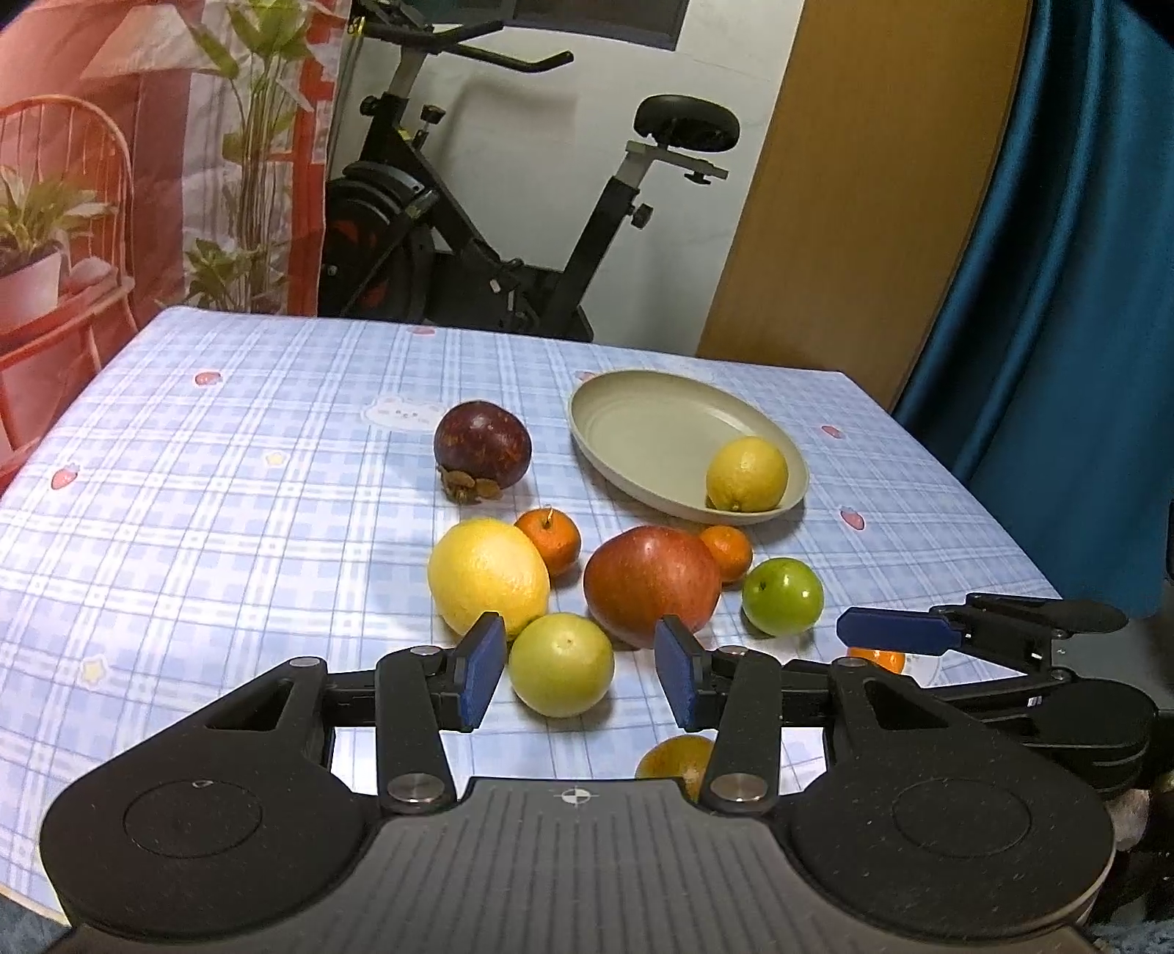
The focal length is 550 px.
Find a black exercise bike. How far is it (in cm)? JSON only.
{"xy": [451, 223], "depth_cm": 108.2}
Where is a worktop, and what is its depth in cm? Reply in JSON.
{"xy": [221, 470], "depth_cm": 30.8}
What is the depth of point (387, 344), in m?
0.49
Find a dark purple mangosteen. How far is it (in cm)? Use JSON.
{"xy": [483, 445], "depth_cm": 30.9}
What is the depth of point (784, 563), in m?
0.29
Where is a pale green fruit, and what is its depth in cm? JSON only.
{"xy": [562, 665], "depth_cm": 21.6}
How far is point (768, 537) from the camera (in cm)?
37.5
